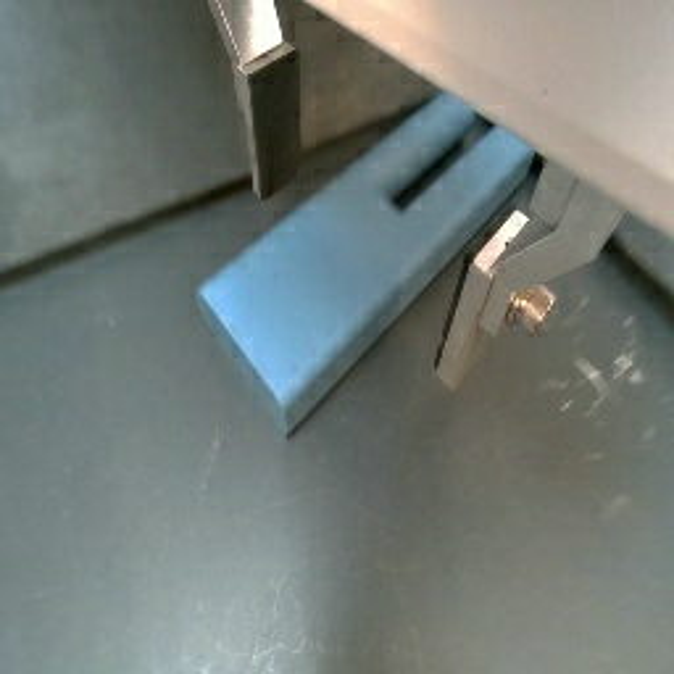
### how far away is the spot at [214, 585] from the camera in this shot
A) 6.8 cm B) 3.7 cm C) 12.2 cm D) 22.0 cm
C

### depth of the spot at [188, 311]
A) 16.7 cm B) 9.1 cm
A

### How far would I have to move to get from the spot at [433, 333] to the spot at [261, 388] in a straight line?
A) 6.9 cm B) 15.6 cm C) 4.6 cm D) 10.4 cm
A

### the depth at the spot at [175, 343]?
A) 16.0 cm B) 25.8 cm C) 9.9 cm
A

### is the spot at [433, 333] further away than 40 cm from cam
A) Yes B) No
B

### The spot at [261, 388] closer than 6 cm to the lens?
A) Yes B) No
B

